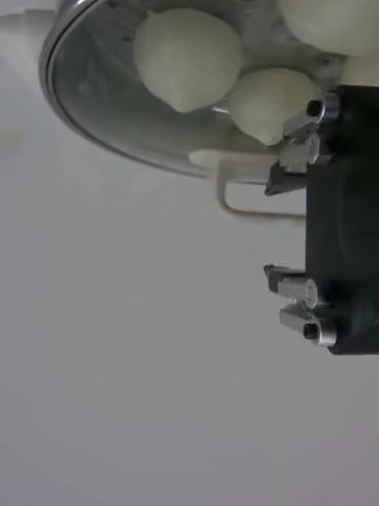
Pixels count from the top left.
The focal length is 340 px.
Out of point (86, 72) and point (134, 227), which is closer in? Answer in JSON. {"result": "point (86, 72)"}
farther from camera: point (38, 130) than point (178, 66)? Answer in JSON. {"result": true}
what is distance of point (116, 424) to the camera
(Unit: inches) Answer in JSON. {"result_in": 21.7}
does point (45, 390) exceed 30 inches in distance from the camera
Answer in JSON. {"result": false}
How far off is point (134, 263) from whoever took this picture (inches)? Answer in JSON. {"result_in": 21.5}
